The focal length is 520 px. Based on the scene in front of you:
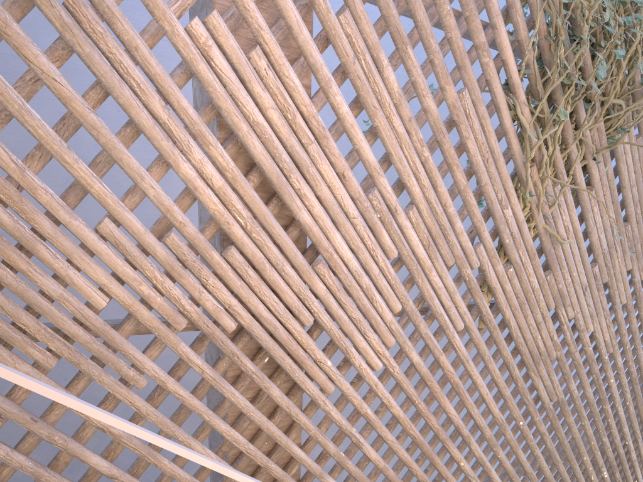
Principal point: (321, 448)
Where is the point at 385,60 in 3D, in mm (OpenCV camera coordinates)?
(150, -915, 1217)

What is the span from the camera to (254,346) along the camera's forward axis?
4.50ft

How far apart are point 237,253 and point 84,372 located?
0.42 m

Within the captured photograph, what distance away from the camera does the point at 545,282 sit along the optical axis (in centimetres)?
187

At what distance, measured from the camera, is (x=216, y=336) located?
1.20 metres

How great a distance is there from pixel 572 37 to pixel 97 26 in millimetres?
1457

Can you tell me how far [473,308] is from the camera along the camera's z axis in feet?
5.96

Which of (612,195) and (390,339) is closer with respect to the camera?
(390,339)

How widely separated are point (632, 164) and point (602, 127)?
27 centimetres

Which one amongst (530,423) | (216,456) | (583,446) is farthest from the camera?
(583,446)

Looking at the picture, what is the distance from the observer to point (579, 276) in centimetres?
200

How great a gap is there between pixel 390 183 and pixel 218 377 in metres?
2.30

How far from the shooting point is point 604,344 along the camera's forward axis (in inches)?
89.8

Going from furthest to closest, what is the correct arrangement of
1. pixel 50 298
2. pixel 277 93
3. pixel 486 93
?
pixel 486 93, pixel 277 93, pixel 50 298

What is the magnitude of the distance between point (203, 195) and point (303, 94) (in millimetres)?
326

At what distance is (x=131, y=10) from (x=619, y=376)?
2.69 meters

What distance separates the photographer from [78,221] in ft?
3.17

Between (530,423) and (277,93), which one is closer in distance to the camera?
(277,93)

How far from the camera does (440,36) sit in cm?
281

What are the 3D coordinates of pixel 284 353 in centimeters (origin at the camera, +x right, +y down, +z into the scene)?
(-10, -24, 133)

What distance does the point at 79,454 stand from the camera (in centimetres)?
111

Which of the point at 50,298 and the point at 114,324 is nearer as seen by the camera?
the point at 50,298

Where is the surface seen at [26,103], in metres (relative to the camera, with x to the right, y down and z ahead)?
(-0.50, -0.58, 0.87)
